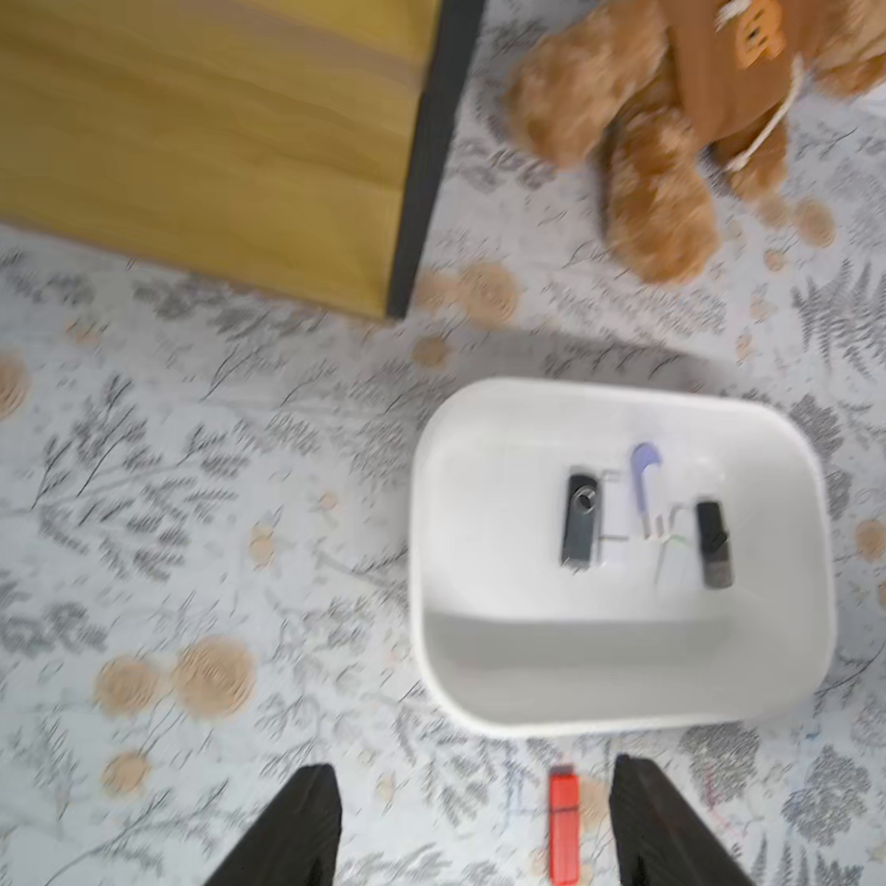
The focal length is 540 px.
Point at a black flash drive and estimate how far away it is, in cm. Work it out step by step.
Location: (582, 508)
Opposite edges: (577, 568), (585, 473)
Apparent size = sqrt((585 - 577)^2 + (568 - 473)^2) = 95 px
Physical size: about 5.8 cm
Depth = focal length * physical size / apparent size = 540 * 5.8 / 95 = 33.0 cm
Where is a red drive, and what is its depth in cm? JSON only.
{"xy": [566, 783], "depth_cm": 32.0}
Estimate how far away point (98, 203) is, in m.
0.290
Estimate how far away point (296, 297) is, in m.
0.313
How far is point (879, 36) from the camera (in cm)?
31.6
